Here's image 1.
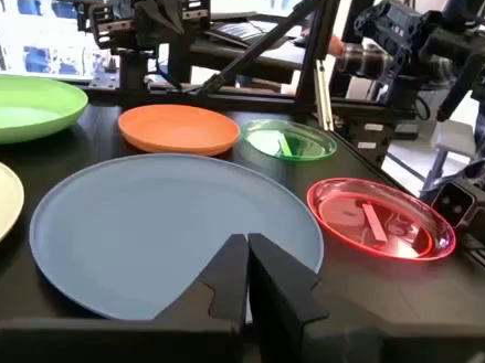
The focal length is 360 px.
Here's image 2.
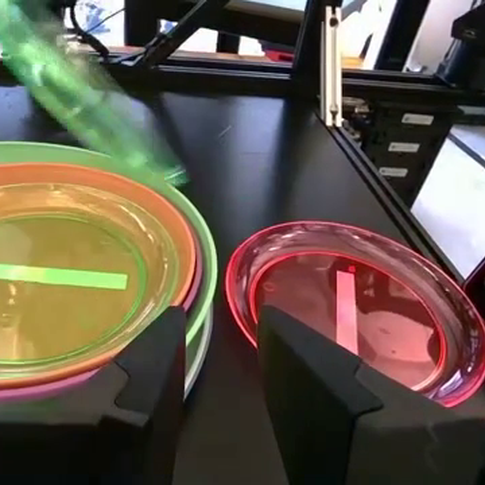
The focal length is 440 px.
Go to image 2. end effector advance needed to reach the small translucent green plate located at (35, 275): 14.2 cm
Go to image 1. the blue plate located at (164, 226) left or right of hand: Left
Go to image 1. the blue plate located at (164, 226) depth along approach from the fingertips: 21.8 cm
